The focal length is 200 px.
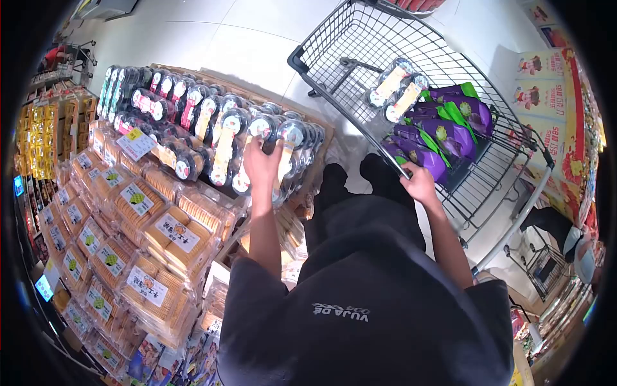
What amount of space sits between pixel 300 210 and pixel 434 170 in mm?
609

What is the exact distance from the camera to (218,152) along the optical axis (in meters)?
0.57

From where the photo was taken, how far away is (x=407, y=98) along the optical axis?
62.5 centimetres

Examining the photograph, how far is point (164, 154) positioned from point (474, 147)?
1.00m

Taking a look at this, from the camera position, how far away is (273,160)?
44.9cm

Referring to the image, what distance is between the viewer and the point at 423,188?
0.43 meters

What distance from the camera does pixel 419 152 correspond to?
538 millimetres

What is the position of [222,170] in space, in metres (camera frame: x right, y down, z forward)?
(-0.286, -0.083, 0.592)

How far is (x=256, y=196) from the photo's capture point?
0.44m

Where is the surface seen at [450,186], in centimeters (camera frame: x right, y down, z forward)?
(49.0, -3.5, 56.4)

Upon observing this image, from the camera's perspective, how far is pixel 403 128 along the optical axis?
66.8 centimetres

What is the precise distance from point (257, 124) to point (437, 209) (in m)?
0.53

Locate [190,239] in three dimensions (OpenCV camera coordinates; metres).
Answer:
(-0.308, 0.109, 0.431)

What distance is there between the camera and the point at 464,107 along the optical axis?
1.457 ft

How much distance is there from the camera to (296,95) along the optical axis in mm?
1158

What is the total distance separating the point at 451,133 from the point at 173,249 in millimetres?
804

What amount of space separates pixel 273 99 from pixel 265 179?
0.92 meters
